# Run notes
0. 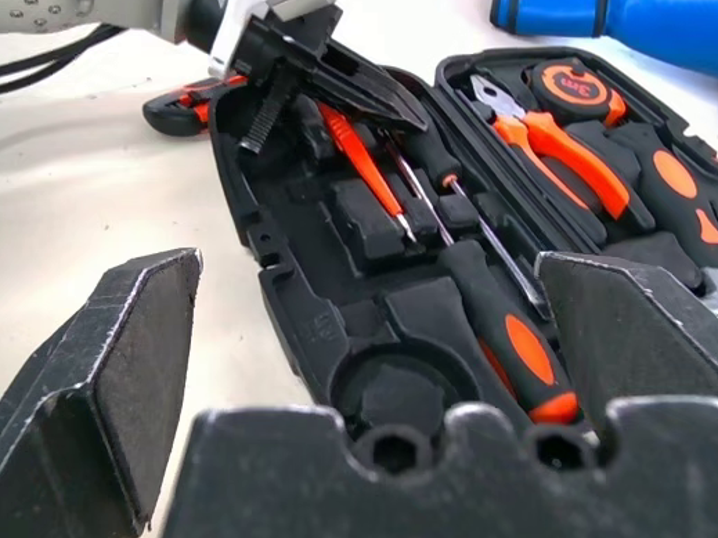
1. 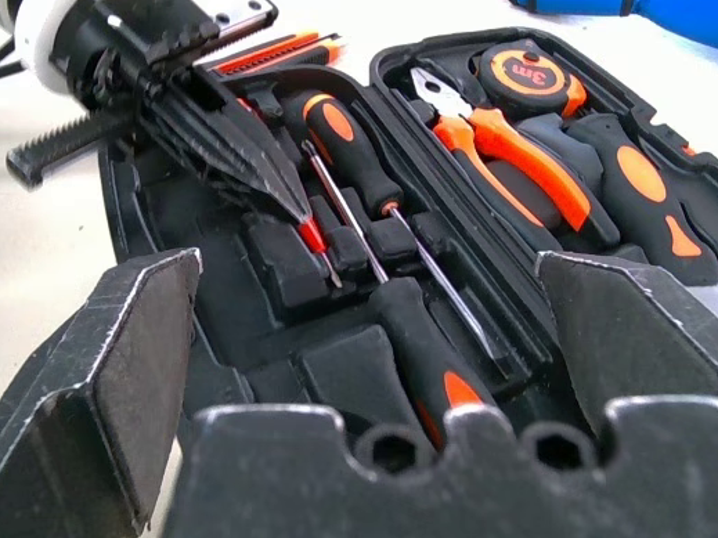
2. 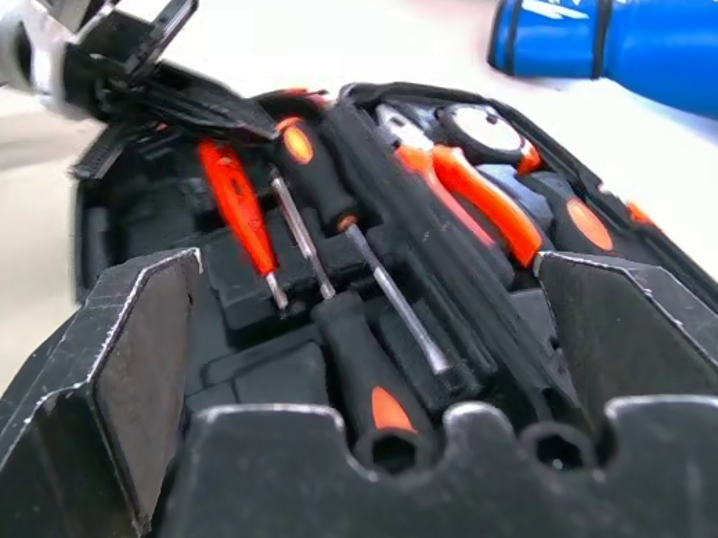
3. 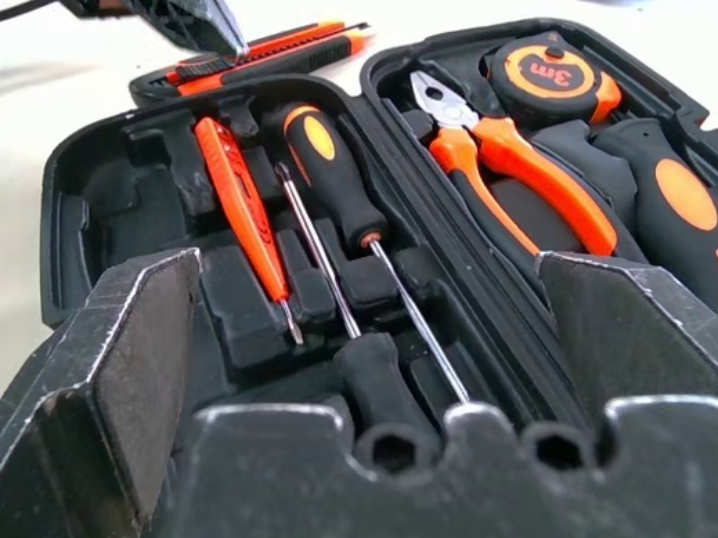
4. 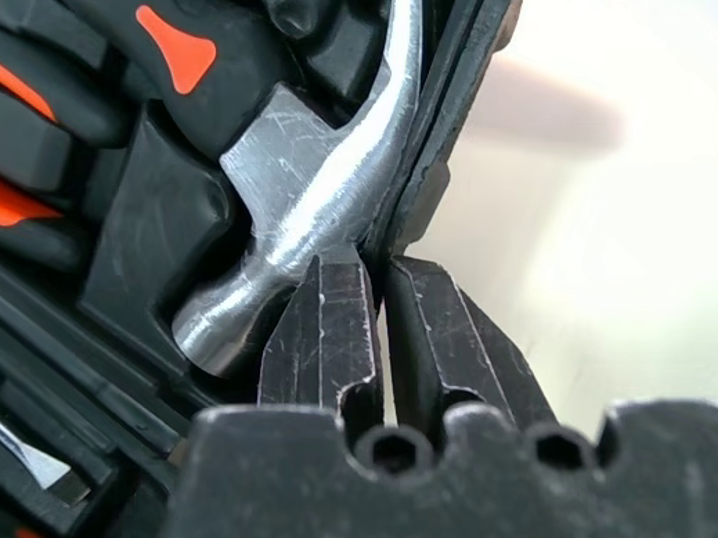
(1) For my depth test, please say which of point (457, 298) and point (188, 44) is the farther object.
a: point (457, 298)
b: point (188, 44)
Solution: b
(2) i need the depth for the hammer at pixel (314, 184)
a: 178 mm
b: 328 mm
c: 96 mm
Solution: c
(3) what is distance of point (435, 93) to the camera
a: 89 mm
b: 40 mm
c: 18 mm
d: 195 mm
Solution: a
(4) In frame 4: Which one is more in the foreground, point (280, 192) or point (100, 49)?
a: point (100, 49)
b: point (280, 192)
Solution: b
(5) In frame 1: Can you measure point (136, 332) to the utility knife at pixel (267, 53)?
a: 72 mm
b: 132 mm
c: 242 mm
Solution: c
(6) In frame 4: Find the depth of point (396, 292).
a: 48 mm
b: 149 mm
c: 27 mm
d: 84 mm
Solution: d
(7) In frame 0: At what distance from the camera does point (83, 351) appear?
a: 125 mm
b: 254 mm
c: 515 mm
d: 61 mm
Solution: d
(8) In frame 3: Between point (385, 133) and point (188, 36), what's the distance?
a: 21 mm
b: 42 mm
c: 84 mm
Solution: c
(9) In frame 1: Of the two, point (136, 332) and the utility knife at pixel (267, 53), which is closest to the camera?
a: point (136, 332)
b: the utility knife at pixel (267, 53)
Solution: a
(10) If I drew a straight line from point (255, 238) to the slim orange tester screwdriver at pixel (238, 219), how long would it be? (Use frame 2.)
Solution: 13 mm.
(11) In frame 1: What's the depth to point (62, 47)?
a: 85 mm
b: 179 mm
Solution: b
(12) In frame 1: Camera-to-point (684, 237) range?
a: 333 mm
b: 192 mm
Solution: b
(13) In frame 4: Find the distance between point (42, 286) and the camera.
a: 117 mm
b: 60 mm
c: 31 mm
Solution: a
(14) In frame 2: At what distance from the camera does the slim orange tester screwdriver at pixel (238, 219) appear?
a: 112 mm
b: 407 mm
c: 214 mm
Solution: c
